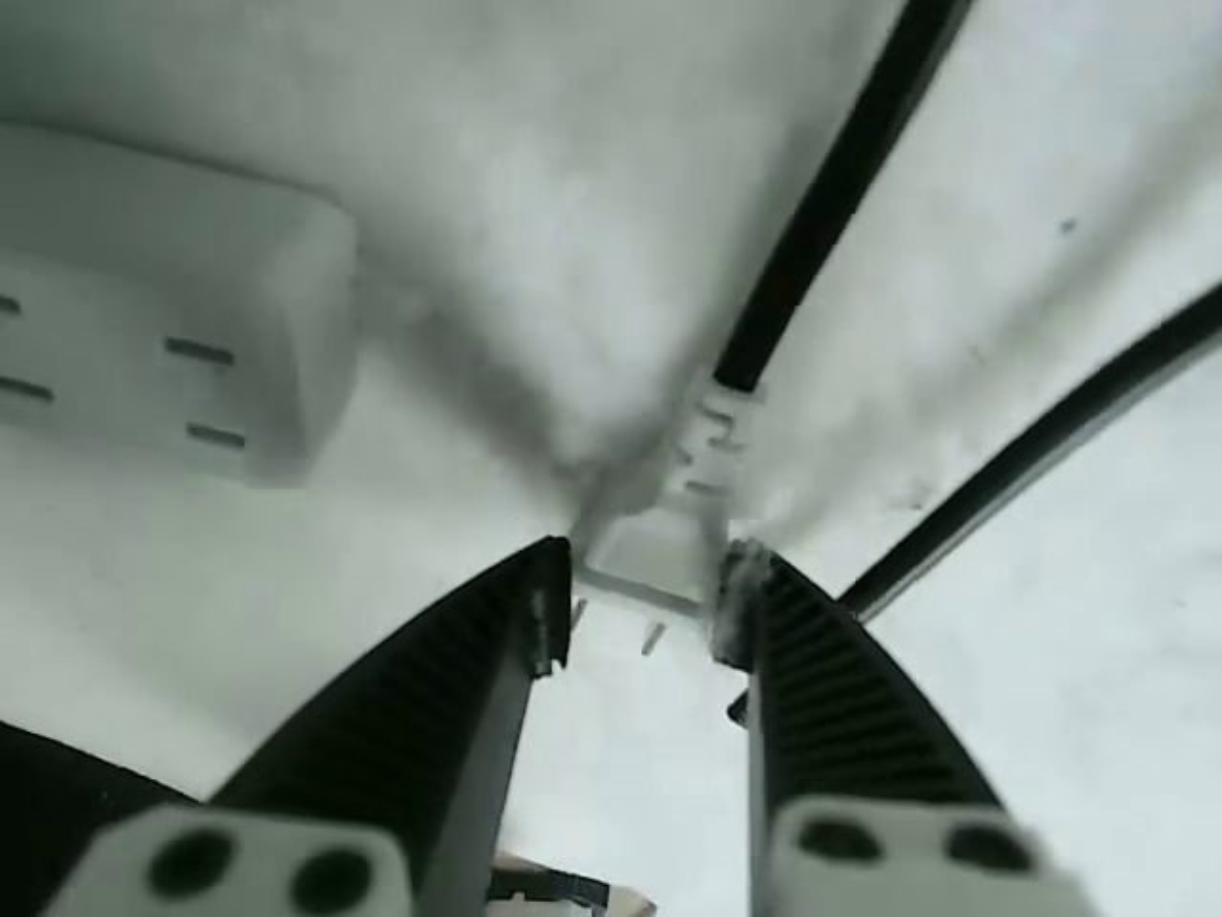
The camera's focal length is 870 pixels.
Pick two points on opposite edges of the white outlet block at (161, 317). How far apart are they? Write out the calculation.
Actual size: about 3.3 cm
Edges: (132, 446), (197, 168)
Size in pixels = sqrt((197 - 132)^2 + (446 - 168)^2) = 285 px
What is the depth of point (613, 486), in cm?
12.4
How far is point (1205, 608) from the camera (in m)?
0.13
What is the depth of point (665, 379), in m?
0.11
